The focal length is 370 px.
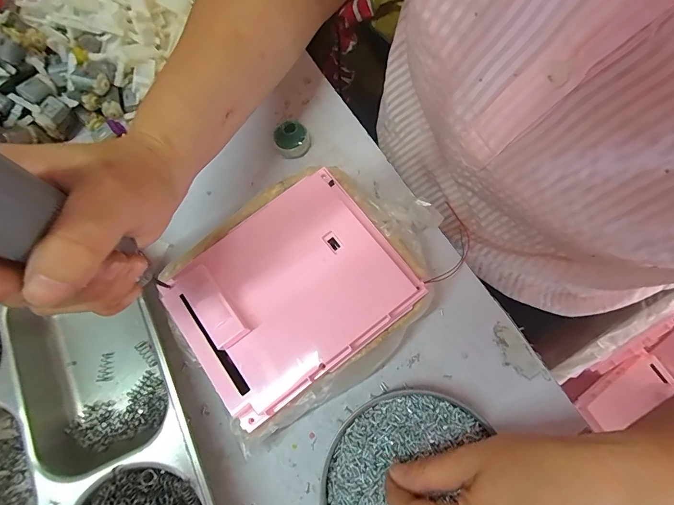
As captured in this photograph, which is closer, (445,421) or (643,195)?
(643,195)

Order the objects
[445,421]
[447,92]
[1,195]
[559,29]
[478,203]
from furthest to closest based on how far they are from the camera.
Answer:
1. [478,203]
2. [445,421]
3. [447,92]
4. [559,29]
5. [1,195]

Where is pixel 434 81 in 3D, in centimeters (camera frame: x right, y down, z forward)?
(6.6, -11.7, 24.9)

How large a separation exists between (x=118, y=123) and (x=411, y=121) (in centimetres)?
28.4

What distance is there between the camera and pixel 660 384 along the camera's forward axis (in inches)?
22.43

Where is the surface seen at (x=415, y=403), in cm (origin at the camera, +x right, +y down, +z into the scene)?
(6.0, 11.6, 27.8)

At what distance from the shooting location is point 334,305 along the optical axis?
0.843 feet

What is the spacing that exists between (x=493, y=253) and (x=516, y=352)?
9.9cm

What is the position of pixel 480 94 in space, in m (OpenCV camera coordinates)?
(0.090, -0.099, 0.229)

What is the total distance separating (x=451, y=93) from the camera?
238 mm

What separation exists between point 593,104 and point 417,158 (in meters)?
0.19

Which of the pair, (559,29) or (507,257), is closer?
(559,29)

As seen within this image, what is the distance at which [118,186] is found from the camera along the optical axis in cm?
15.4

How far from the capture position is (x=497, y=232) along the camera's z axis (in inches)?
13.29

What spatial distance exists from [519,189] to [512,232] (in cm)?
8.8

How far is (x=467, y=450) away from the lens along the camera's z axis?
22.1 centimetres

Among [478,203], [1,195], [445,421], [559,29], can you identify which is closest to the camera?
[1,195]

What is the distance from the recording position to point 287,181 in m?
0.30

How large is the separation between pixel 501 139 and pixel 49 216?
0.24 meters

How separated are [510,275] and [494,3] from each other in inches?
10.24

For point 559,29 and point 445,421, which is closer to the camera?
point 559,29

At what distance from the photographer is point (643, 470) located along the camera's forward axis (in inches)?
7.24

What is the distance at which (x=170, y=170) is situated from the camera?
198 mm
